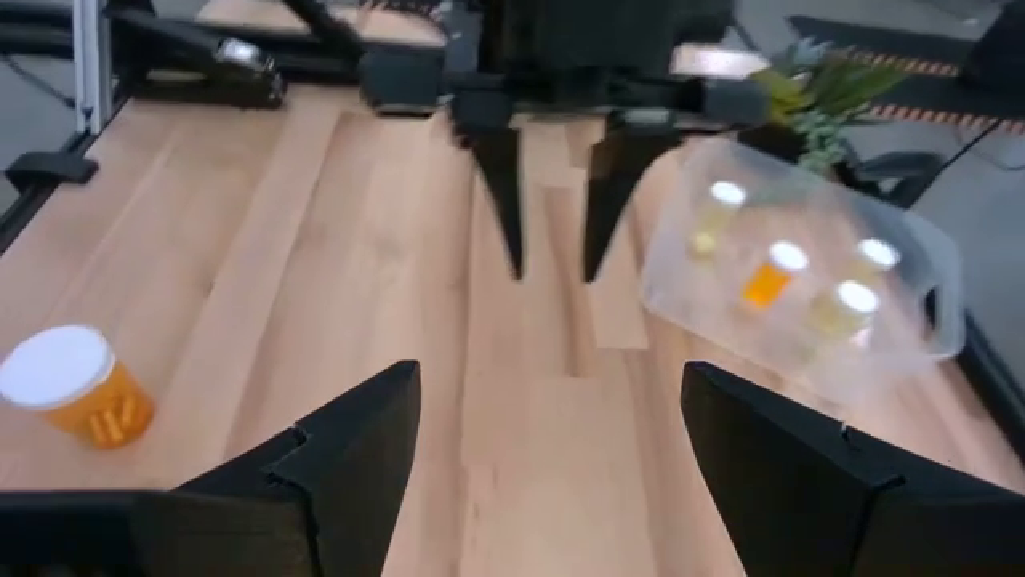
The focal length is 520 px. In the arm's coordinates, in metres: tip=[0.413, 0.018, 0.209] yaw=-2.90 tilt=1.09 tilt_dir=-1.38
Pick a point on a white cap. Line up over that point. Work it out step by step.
White cap: at (58, 363)
Spot straight below the gripper: below the image
Offset right in the image: about -0.220 m
Offset up in the image: about 0.082 m
Image right, in the arm's axes = (cos(yaw), sin(yaw)) = (cos(-2.90), sin(-2.90)) = (-0.971, -0.239)
Image up, in the arm's axes = (-sin(yaw), cos(yaw)) = (0.239, -0.971)
Move = offset right * image right + offset up * image up = -0.220 * (-0.971, -0.239) + 0.082 * (0.239, -0.971) = (0.233, -0.027) m
Target = tip + move = (0.413, 0.018) + (0.233, -0.027) = (0.646, -0.009) m
Length of the move = sqrt(0.233^2 + (-0.027)^2) = 0.235 m
Lined up to begin with (within 0.02 m)? 0.235 >= 0.02, so no
